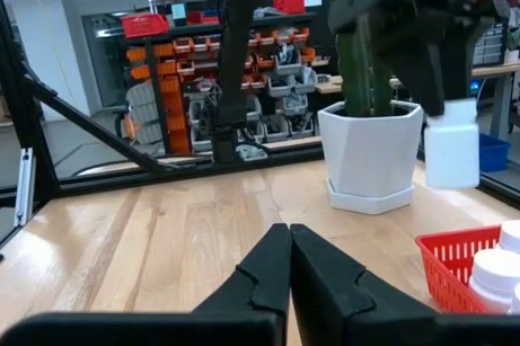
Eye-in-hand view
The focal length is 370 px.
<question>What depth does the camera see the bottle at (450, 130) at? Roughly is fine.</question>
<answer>11 inches.</answer>
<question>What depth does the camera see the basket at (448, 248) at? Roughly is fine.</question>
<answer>13 inches.</answer>
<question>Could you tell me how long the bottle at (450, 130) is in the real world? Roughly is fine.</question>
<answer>3 inches.</answer>
